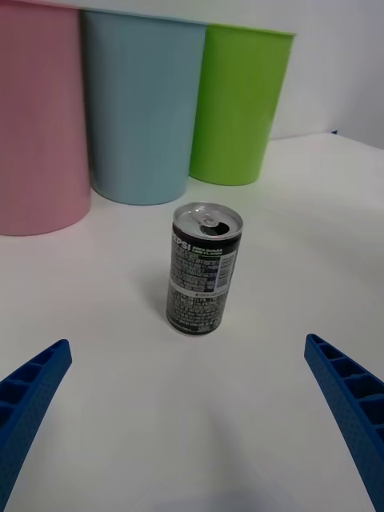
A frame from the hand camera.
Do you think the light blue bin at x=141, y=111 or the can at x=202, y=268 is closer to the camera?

can

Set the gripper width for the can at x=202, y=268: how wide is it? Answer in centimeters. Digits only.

4.9

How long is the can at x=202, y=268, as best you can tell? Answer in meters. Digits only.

0.111

